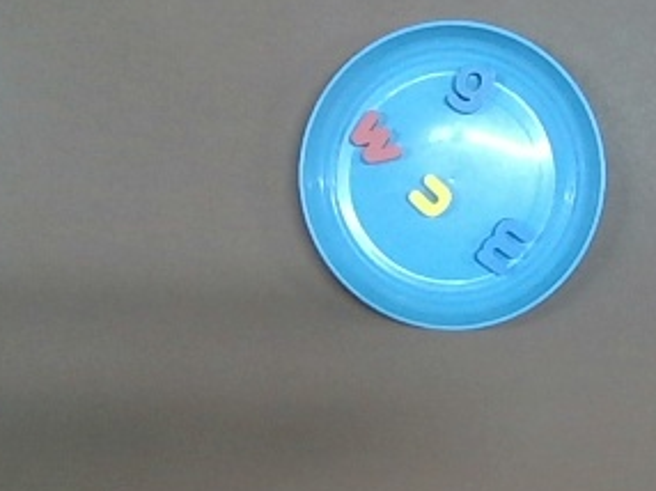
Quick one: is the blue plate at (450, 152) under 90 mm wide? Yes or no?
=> no
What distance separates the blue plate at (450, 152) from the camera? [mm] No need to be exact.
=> Somewhere near 587 mm.
